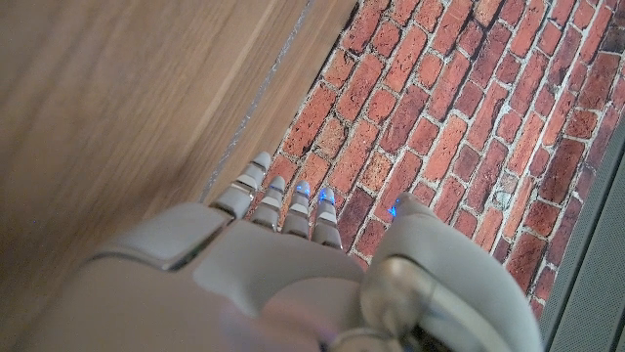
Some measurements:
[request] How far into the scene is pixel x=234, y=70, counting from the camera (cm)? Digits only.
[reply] 19.5
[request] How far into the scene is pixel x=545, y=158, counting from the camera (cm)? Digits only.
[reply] 61.9
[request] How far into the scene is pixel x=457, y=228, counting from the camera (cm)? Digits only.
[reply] 56.0
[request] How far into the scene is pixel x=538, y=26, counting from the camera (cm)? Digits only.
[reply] 62.1
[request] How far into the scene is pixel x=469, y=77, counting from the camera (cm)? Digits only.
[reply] 58.5
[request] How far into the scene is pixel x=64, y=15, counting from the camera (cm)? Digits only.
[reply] 7.8
